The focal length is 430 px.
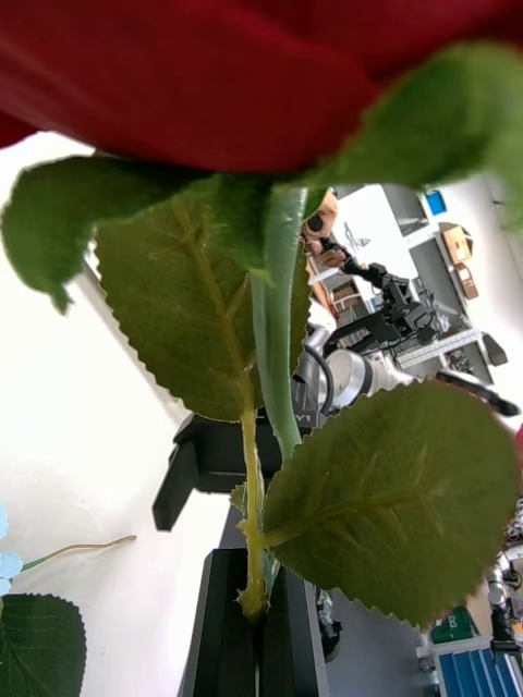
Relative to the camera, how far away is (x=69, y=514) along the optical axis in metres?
0.46

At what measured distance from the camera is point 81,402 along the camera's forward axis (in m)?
0.54

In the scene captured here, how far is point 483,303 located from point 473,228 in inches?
33.04

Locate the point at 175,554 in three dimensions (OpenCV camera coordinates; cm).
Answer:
(-11.3, 28.1, 57.7)

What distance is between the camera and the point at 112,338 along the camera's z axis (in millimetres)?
647

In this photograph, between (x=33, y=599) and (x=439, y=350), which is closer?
(x=33, y=599)

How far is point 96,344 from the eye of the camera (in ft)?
1.99

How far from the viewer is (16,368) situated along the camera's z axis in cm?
47.0

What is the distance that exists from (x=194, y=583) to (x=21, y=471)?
299 mm

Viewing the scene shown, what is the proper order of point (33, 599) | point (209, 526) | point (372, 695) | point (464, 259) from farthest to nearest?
point (464, 259)
point (372, 695)
point (209, 526)
point (33, 599)

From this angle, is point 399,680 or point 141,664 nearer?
point 141,664

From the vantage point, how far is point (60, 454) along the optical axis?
476mm

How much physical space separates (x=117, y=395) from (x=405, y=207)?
4.76 metres

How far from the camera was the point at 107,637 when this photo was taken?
1.426 ft

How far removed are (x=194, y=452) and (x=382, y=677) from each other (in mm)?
3781

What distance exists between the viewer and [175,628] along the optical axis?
52.3cm

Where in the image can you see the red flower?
(218, 76)

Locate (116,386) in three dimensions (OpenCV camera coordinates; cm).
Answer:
(-20.4, 5.4, 61.0)
